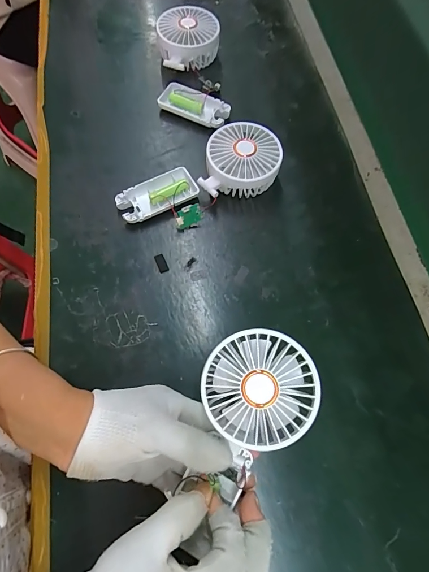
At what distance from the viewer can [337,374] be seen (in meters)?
0.335

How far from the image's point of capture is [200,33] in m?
0.475

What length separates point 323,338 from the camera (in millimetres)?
351

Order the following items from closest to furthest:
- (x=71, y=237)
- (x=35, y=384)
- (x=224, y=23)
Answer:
(x=35, y=384) < (x=71, y=237) < (x=224, y=23)

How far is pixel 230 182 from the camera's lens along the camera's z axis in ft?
1.266

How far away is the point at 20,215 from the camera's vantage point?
1187 mm

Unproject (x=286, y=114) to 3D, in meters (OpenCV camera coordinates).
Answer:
(0.100, -0.237, 0.468)

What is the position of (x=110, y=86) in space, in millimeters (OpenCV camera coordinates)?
(-150, -286, 482)

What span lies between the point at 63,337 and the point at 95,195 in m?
0.176

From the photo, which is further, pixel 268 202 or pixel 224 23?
pixel 224 23

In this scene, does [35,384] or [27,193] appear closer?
[35,384]

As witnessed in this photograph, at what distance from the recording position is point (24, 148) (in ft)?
3.633

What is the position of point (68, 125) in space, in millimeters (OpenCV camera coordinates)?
(-199, -218, 454)

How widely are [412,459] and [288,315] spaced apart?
0.568 feet

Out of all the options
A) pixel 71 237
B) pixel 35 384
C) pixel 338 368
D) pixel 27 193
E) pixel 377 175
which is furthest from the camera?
pixel 27 193

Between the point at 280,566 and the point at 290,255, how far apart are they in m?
0.293

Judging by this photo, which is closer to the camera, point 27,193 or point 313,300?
point 313,300

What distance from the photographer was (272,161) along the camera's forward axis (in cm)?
39.0

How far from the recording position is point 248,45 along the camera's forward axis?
0.527 m

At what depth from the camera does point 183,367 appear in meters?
0.333

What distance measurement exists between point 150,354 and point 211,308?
0.080 meters

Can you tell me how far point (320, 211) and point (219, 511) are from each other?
1.103 feet

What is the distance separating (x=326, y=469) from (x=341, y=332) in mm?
135
